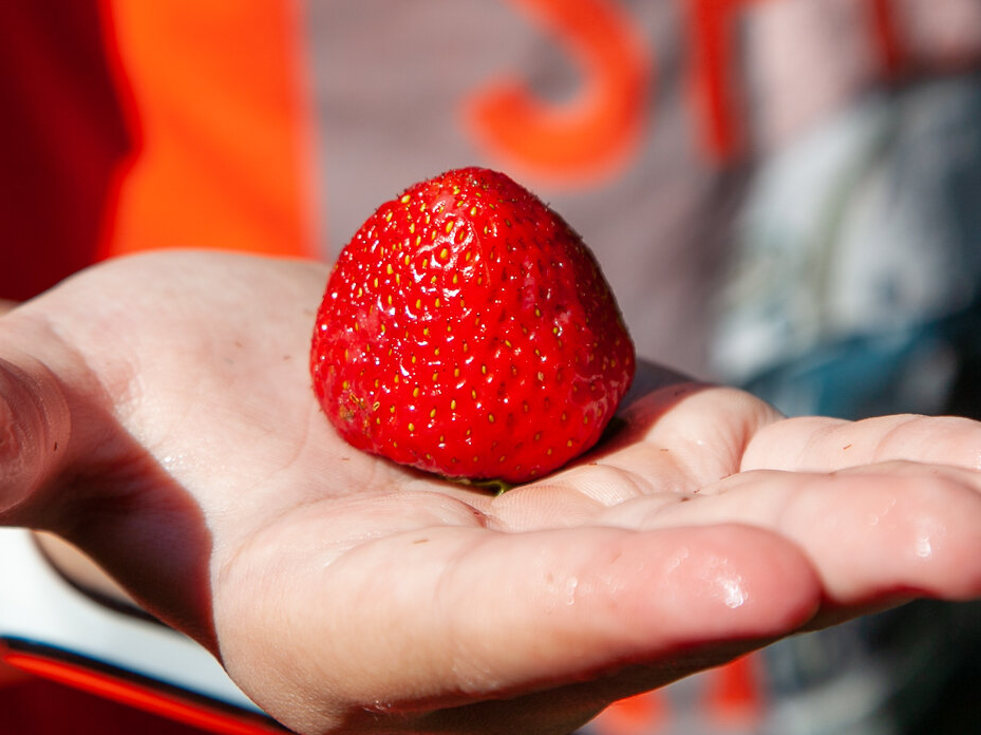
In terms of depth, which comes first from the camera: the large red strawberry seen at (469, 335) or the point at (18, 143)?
large red strawberry seen at (469, 335)

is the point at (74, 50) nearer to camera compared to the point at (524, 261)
no

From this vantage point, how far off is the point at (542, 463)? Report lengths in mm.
168

